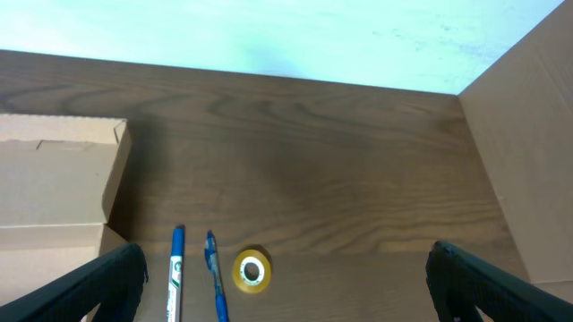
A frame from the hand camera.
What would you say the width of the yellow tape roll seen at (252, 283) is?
roughly 5.3 centimetres
